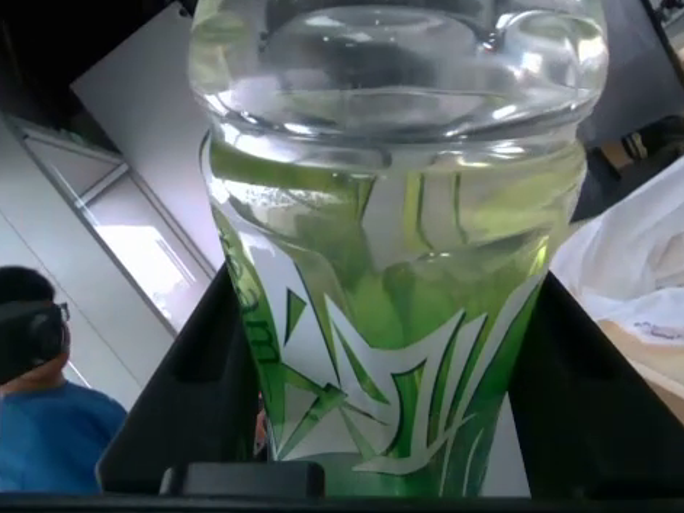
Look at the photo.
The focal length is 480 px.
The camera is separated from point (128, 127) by 372.5 cm.
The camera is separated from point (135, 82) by 366.1 cm.
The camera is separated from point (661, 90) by 74.3 cm.
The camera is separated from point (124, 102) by 369.2 cm.
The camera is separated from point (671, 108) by 74.6 cm.
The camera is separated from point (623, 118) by 83.1 cm.
